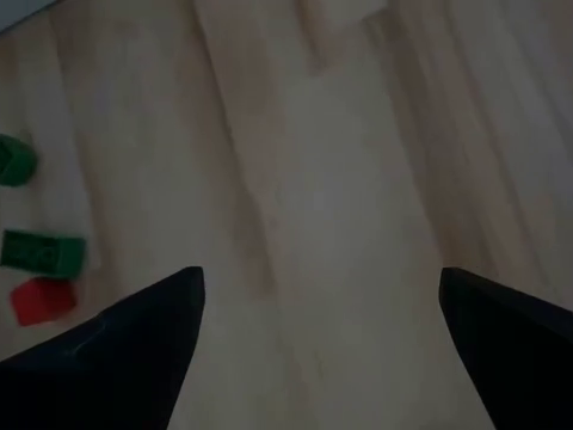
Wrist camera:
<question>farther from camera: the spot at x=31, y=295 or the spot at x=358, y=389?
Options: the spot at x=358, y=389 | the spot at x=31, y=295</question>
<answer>the spot at x=31, y=295</answer>
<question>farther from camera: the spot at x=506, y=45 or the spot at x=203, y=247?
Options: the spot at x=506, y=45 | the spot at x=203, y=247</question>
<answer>the spot at x=203, y=247</answer>
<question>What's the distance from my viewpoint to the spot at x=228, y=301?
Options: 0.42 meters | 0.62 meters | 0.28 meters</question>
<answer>0.28 meters</answer>
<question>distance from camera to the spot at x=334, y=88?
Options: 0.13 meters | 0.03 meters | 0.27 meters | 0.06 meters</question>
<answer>0.27 meters</answer>
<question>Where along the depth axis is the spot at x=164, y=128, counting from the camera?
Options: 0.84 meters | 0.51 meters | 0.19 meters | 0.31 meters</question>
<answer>0.31 meters</answer>
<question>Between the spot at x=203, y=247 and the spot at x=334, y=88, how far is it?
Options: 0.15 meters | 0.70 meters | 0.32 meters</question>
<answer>0.15 meters</answer>
